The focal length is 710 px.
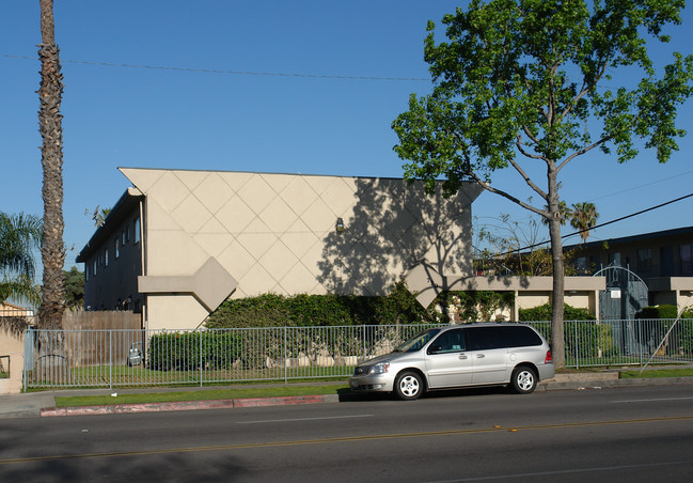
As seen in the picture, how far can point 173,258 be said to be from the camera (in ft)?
82.9

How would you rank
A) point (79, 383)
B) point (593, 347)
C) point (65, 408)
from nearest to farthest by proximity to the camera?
point (65, 408) < point (79, 383) < point (593, 347)

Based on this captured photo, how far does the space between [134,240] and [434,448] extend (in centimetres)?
2051

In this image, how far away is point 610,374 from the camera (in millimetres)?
21125

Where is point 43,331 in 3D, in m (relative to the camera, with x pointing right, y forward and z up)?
(-8.24, 19.17, -2.45)

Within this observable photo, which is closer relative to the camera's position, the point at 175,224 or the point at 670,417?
the point at 670,417

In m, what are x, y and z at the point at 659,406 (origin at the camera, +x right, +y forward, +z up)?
(6.32, 14.25, -3.33)

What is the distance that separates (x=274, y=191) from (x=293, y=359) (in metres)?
7.51

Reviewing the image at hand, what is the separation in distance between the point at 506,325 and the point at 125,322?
14.7 m

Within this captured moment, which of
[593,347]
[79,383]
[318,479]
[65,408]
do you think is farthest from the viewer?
[593,347]

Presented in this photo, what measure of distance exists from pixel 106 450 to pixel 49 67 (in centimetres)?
1503

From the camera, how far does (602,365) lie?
79.6 ft

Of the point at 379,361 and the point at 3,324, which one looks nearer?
the point at 379,361

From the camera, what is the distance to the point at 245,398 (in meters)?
17.3

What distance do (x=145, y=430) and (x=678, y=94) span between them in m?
17.8

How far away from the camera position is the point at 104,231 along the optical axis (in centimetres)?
3434

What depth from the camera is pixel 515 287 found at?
28.0 metres

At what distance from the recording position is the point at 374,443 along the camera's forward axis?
1028 centimetres

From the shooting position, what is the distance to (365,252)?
27969mm

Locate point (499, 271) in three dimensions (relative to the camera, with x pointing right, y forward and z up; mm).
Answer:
(8695, 40188, -1733)

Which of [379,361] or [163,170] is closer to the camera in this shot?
[379,361]

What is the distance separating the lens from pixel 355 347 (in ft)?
73.6

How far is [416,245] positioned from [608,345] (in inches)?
324
